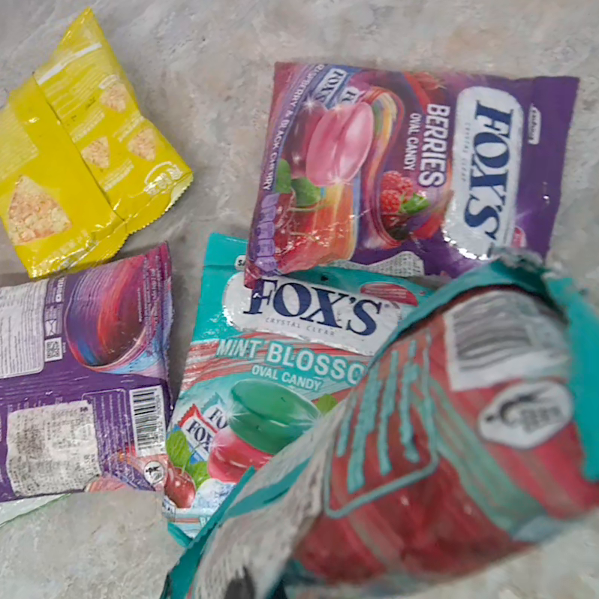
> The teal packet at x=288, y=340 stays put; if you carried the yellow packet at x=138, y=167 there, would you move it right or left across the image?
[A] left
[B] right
B
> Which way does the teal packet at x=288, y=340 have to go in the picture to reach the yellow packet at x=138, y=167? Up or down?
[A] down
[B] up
B
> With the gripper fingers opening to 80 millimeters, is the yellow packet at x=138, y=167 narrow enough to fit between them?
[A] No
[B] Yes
B
